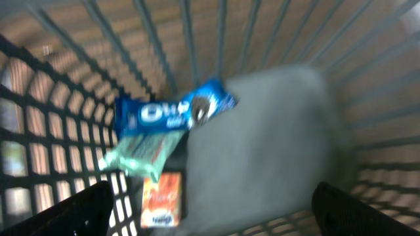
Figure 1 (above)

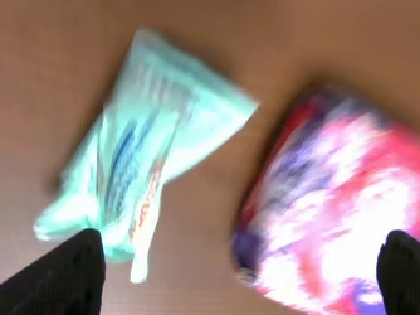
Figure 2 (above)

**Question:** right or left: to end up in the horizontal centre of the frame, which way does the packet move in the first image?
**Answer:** right

